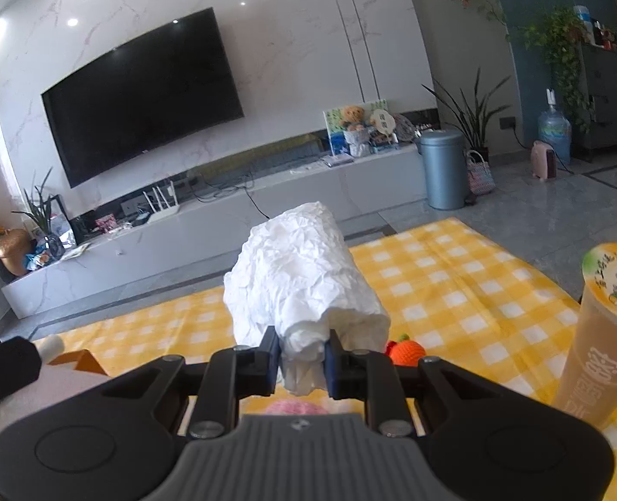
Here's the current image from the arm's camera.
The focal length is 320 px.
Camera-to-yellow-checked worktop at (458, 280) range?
0.42 m.
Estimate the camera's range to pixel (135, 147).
1.50 m.
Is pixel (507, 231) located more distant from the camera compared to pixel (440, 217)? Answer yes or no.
No.
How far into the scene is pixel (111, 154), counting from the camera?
1.49 m.
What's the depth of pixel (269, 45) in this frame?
1.46 m.
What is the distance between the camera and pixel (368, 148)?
1.64 m.
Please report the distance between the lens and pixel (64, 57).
1.25 m.
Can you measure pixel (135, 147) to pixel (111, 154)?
0.16 m.
